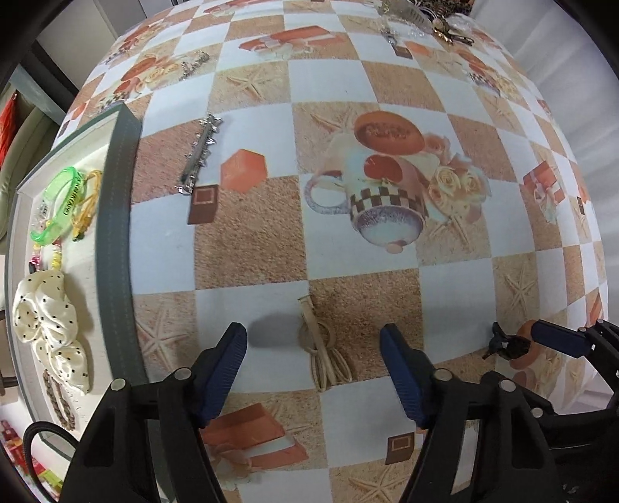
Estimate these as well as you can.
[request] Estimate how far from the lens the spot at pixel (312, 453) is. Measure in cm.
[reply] 11.7
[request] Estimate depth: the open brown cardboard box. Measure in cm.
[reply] not visible
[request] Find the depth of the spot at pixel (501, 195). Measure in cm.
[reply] 14.5
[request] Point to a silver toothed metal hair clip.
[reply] (199, 155)
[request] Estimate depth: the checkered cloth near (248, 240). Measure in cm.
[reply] 13.2
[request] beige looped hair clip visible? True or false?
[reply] true
